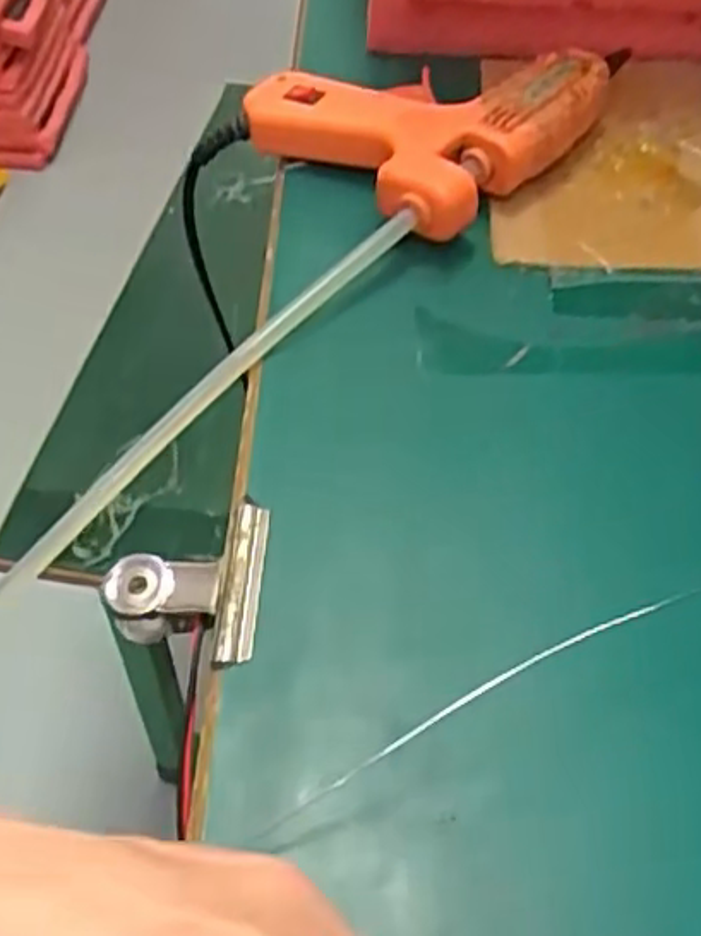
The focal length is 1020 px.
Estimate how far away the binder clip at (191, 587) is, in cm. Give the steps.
Edge pixels: (100, 584), (261, 583)
Physical size ≈ 4.6 cm
Size in pixels = sqrt((261 - 100)^2 + (584 - 583)^2) = 161 px
Depth = focal length * physical size / size in pixels = 1020 * 4.6 / 161 = 29.1 cm
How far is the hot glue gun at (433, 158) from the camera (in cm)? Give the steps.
Edge pixels: (244, 97), (620, 67)
Physical size ≈ 14.7 cm
Size in pixels = sqrt((620 - 244)^2 + (97 - 67)^2) = 377 px
Depth = focal length * physical size / size in pixels = 1020 * 14.7 / 377 = 39.8 cm
